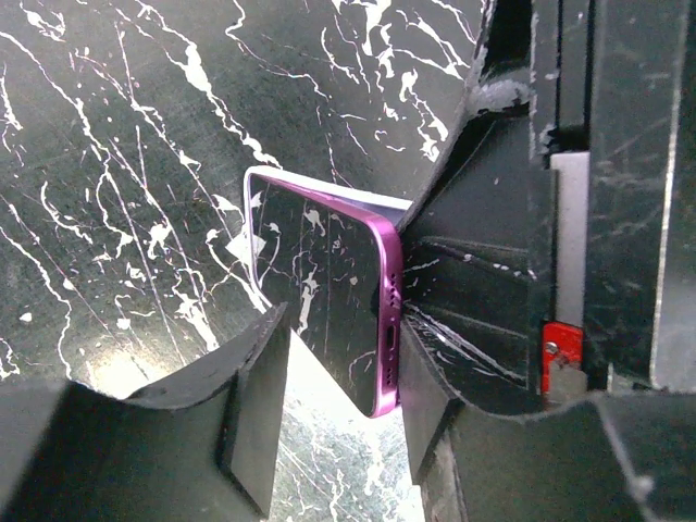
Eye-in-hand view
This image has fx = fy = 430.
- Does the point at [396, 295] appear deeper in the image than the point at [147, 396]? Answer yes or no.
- Yes
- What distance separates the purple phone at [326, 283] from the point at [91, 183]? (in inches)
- The distance is about 6.6 in.
